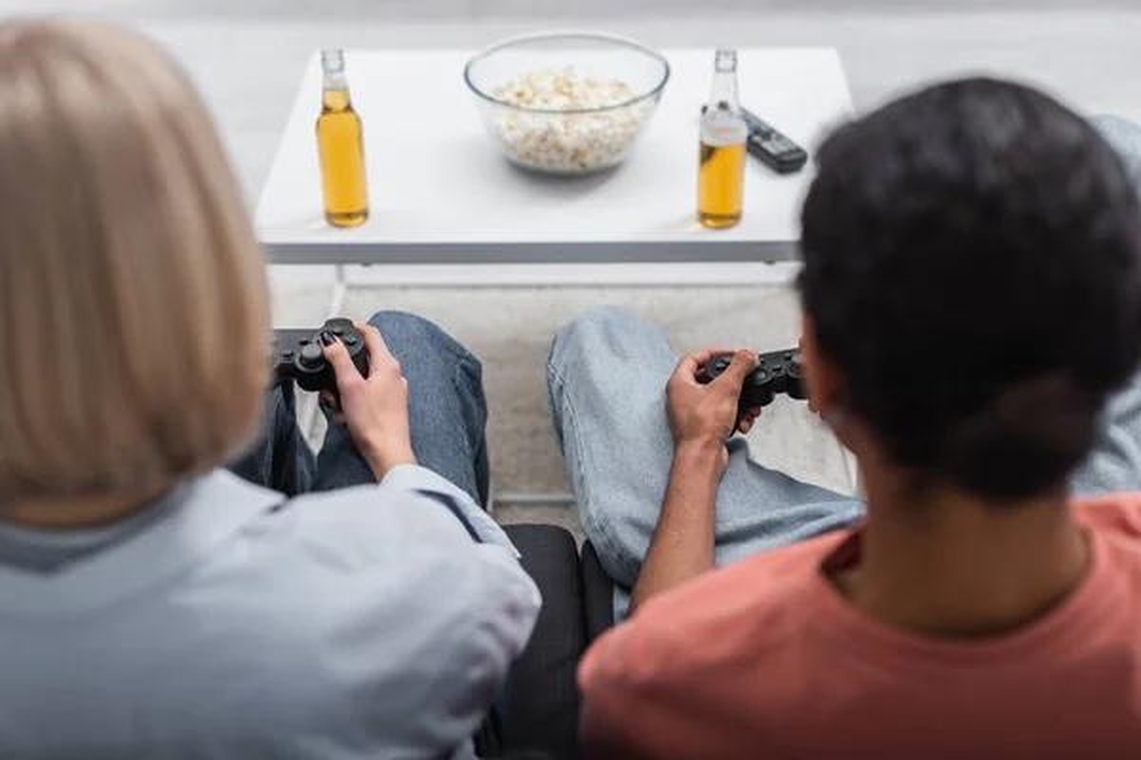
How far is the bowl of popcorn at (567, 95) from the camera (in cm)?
175.5
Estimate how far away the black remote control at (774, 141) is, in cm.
179.0
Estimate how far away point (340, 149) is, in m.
1.673
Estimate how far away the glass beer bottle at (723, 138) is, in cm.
165.0
